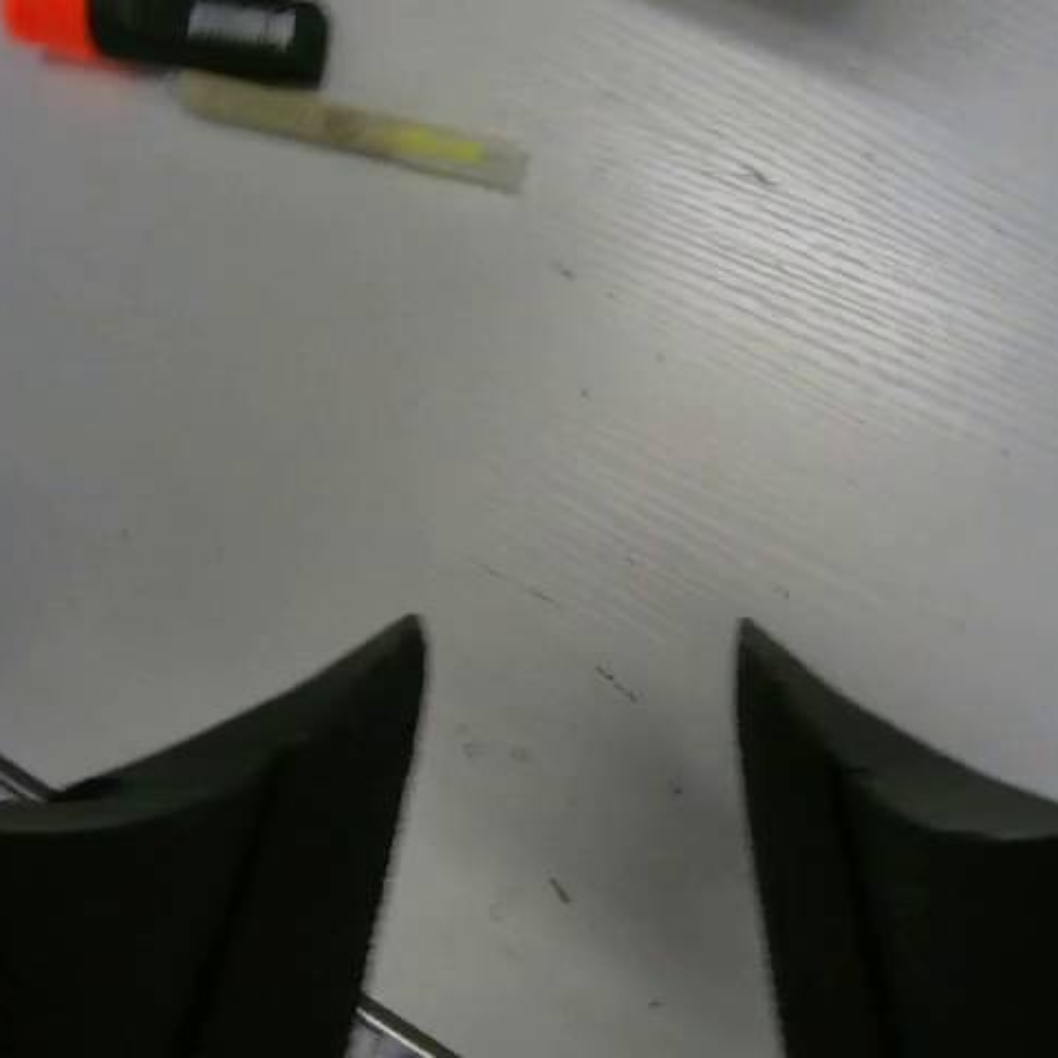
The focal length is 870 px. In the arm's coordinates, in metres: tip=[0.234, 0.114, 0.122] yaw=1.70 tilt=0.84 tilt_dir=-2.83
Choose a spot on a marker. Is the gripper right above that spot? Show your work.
Marker: at (272, 42)
Going straight down, the gripper lands at: (668, 574)
Error right in the picture ≈ -0.120 m
Error up in the picture ≈ 0.159 m
Picture right, in the arm's axes = (cos(yaw), sin(yaw)) = (cos(1.70), sin(1.70)) = (-0.129, 0.992)
Picture up, in the arm's axes = (-sin(yaw), cos(yaw)) = (-0.992, -0.129)
Move = error right × picture right + error up × picture up = -0.120 × (-0.129, 0.992) + 0.159 × (-0.992, -0.129) = (-0.142, -0.140) m
New position = tip + move = (0.234, 0.114) + (-0.142, -0.140) = (0.092, -0.026) m
Length of the move = √((-0.142)² + (-0.140)²) = 0.199 m
Lined up (within 0.02 m)? 0.199 ≥ 0.02, so no
